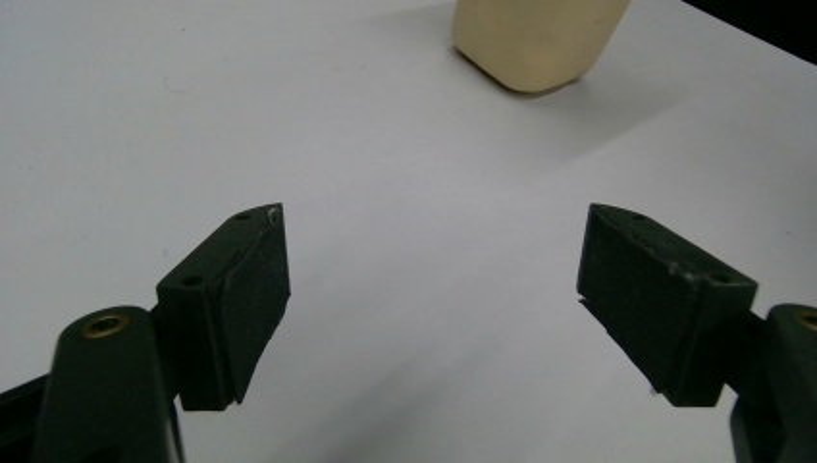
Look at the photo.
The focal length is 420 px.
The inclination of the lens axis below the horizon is 50°.
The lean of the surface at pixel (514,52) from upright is 3°.
